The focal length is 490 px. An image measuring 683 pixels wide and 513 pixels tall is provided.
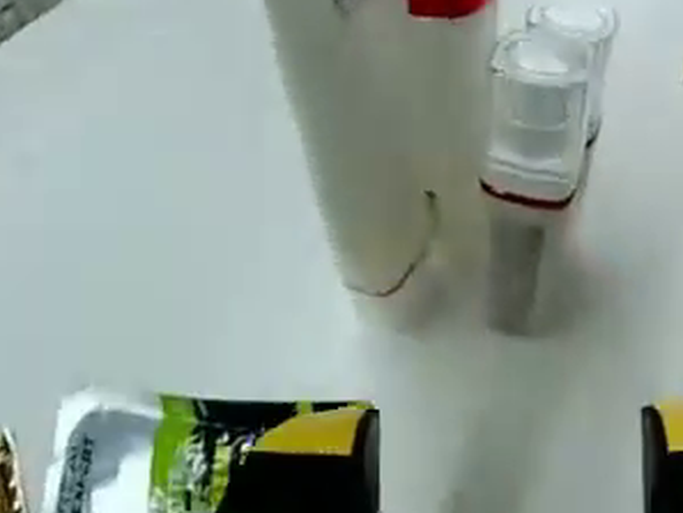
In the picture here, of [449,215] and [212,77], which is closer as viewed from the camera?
[449,215]

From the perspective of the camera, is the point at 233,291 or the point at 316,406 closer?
the point at 316,406

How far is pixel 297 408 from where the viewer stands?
19.0 centimetres

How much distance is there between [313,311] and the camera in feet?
0.72

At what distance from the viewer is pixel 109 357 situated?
0.737 feet

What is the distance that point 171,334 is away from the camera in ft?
0.75

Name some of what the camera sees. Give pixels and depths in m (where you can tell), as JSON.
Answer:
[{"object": "green sachet", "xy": [185, 465], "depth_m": 0.182}, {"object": "white table", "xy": [35, 189]}, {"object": "tall white tube", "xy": [346, 28], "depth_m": 0.107}]

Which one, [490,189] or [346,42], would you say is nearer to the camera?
[346,42]

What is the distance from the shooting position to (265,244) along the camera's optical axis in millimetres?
253

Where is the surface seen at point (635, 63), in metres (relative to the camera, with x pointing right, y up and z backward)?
(0.229, 0.155, -0.315)

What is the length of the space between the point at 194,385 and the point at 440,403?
0.11 metres

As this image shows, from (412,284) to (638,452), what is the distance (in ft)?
0.36

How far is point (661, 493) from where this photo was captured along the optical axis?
0.224 ft

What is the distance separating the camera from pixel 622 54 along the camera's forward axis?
32.7 cm

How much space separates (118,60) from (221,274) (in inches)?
14.39

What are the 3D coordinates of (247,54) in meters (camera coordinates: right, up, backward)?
(-0.094, 0.175, -0.411)

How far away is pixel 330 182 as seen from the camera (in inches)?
5.49

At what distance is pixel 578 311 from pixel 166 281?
20.4 centimetres
